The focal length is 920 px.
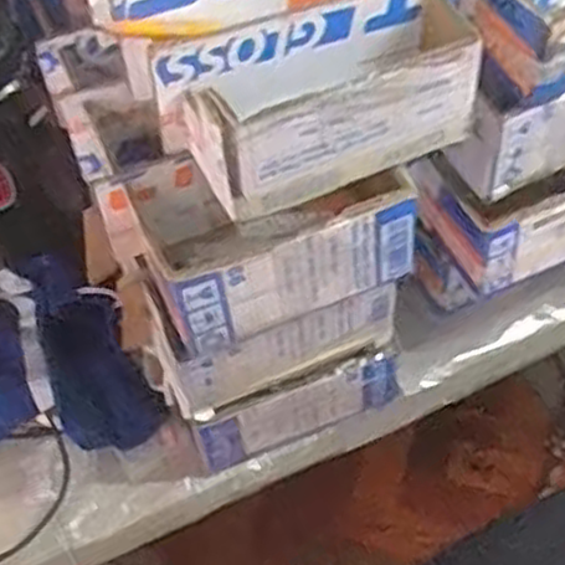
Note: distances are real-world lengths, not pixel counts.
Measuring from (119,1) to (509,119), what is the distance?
0.240 m

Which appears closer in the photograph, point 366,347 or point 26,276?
point 366,347

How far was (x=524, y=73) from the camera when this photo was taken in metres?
0.553

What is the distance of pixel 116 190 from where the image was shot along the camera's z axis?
554 mm

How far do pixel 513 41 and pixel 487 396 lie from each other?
1.065 metres

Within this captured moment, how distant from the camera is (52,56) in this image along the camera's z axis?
637 mm

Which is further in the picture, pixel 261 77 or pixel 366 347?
pixel 366 347

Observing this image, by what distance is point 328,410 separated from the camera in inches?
26.89

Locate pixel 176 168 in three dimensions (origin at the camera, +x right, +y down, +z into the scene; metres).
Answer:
(-0.062, -0.068, 0.559)

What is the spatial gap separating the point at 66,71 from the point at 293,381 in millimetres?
262

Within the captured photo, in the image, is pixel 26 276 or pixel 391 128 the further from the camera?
pixel 26 276

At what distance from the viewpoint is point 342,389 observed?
66.9cm

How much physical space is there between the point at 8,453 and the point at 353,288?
1.034 ft

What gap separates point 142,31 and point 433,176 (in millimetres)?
234

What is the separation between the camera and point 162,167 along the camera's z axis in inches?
21.84

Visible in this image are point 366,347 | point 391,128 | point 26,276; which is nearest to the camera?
point 391,128

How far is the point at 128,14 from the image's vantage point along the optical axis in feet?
1.751

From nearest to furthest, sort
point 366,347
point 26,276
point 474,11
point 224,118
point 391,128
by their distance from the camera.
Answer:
1. point 224,118
2. point 391,128
3. point 474,11
4. point 366,347
5. point 26,276

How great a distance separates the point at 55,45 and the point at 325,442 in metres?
0.346

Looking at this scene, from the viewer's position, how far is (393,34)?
539 millimetres

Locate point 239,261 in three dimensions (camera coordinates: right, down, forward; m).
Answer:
(-0.023, -0.011, 0.506)

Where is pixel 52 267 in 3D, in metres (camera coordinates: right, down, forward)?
(-0.172, -0.011, 0.719)

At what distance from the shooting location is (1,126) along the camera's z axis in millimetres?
659
